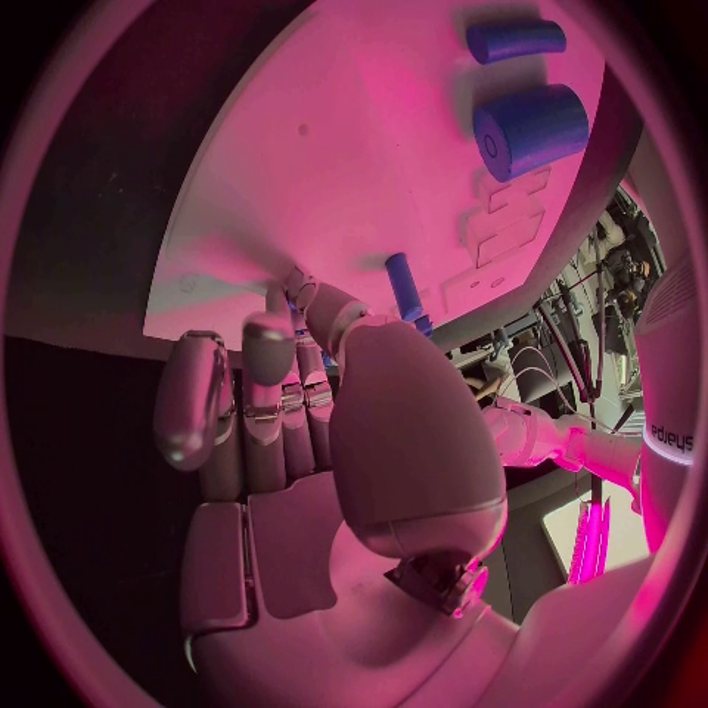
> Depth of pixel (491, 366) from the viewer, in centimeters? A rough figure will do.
154
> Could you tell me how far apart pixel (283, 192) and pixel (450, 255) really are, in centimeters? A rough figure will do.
15
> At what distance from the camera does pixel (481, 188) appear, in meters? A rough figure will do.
0.10
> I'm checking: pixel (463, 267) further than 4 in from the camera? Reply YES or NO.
YES
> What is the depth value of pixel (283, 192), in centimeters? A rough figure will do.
8
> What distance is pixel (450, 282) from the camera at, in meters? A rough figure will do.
0.21
